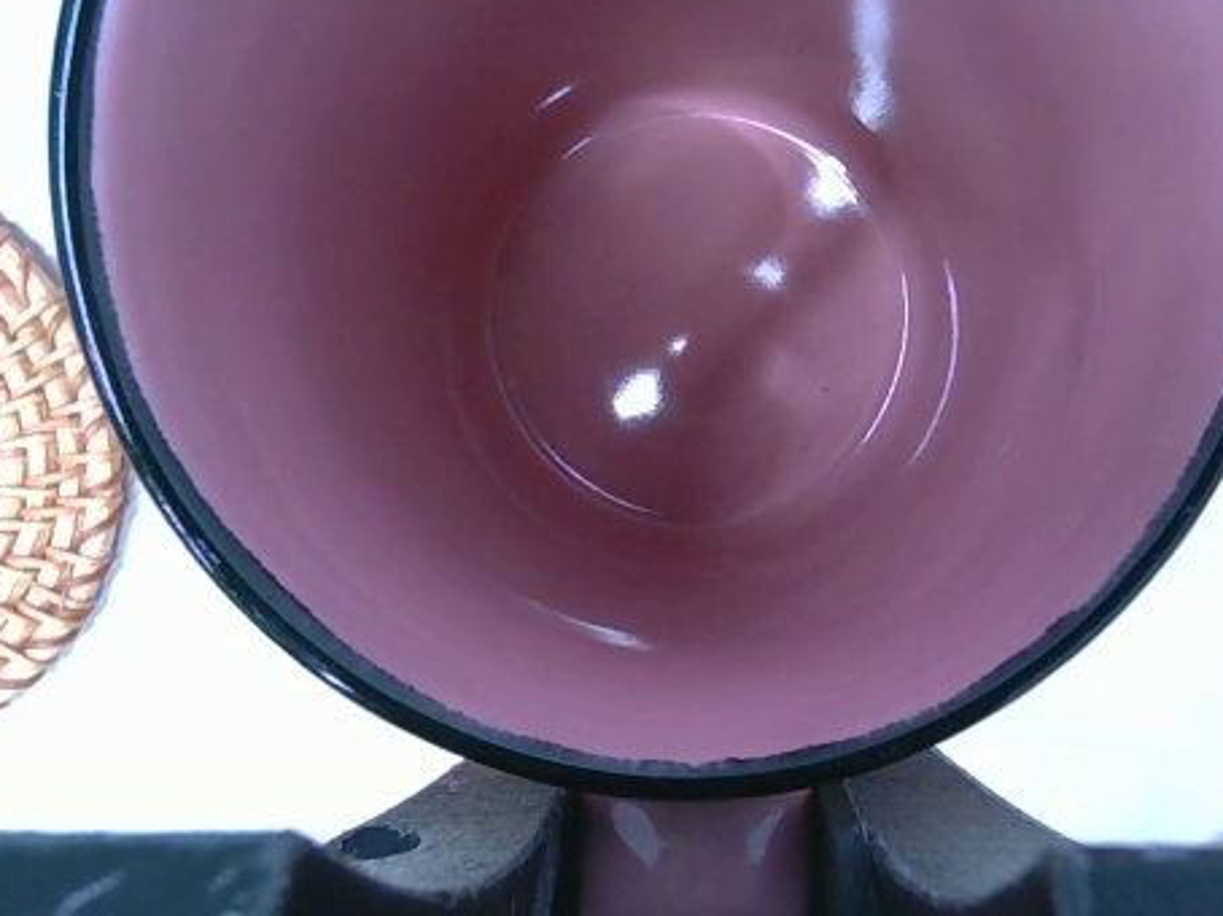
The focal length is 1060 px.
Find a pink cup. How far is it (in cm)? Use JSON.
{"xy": [680, 295], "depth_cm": 13.2}
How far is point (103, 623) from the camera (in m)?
0.190
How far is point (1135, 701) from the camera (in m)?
0.213
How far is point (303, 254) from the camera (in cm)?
9.3
